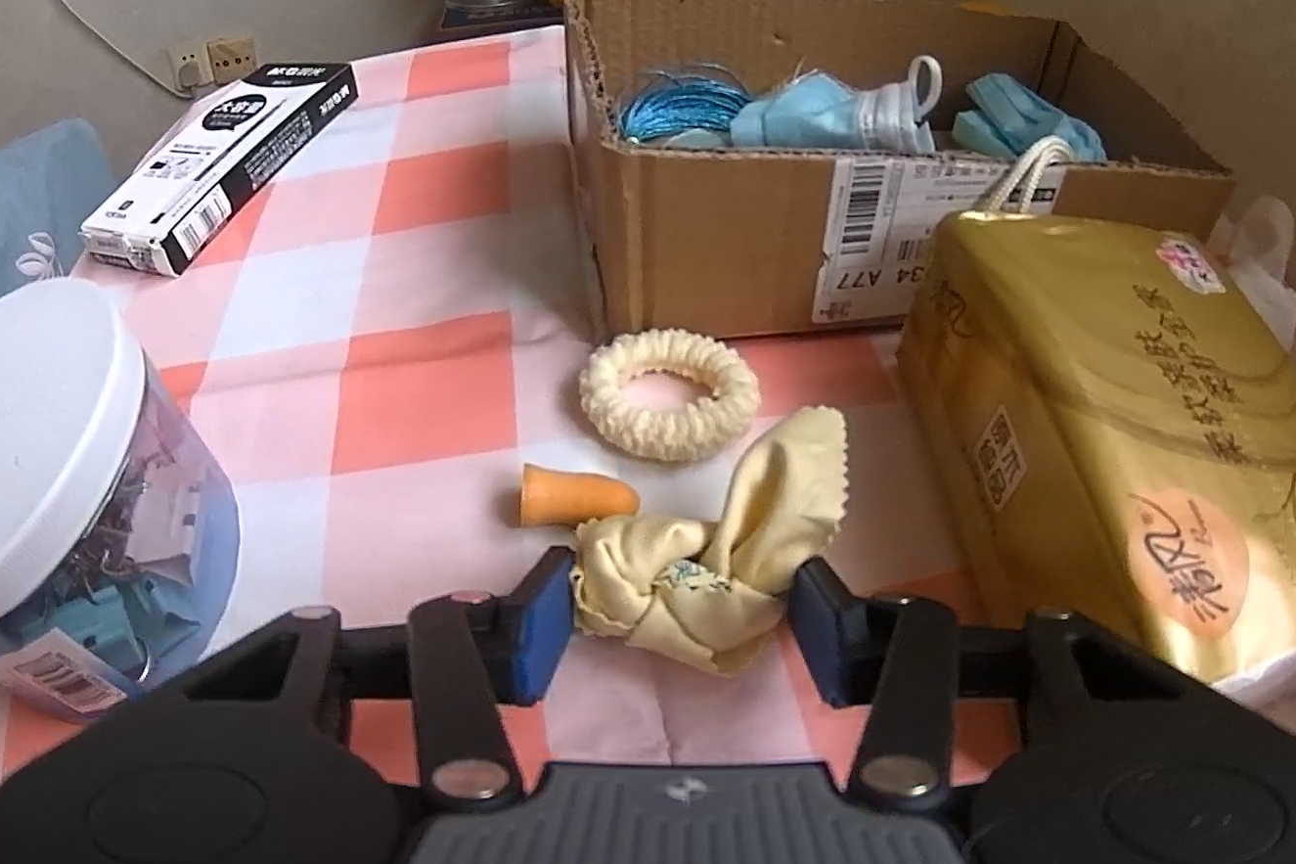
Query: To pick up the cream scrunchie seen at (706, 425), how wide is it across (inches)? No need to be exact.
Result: The cream scrunchie seen at (706, 425): about 2 inches.
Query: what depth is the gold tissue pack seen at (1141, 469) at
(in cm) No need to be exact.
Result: It's roughly 12 centimeters from the lens.
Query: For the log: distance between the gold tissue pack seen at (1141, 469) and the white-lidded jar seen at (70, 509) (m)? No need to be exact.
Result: The distance is about 0.21 meters.
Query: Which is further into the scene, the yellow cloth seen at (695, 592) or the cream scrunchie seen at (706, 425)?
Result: The cream scrunchie is more distant.
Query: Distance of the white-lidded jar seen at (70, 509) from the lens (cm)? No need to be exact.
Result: It's roughly 10 centimeters from the lens.
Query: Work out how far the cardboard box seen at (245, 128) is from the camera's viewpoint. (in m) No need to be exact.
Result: 0.28 meters or so.
